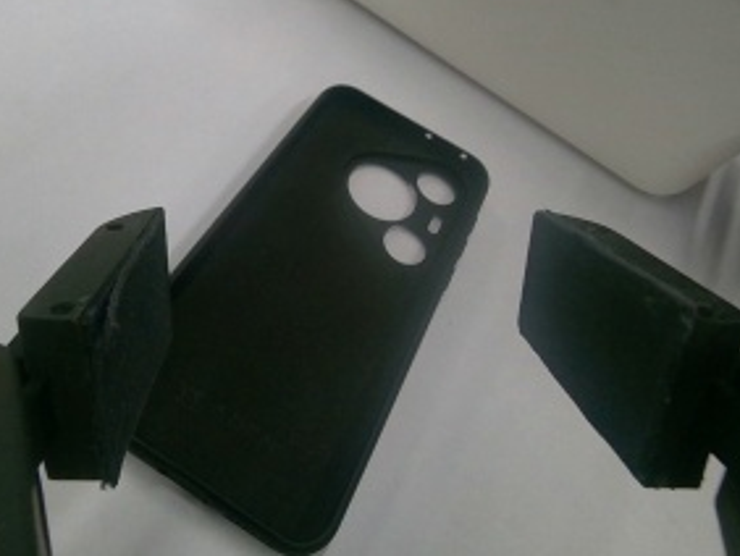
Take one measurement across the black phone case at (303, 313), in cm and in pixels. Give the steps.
Real size ≈ 8.1 cm
Edge pixels: (186, 261), (411, 361)
Size in the image = √((411 − 186)² + (361 − 261)²) = 246 px
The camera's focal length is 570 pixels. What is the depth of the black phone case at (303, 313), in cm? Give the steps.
Distance = focal length × real size / size in the image = 570 × 8.1 / 246 = 18.8 cm
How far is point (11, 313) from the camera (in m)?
0.166
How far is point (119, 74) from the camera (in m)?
0.226
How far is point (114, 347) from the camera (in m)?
0.078
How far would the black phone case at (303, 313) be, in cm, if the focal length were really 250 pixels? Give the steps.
Distance = focal length × real size / size in the image = 250 × 8.1 / 246 = 8.2 cm
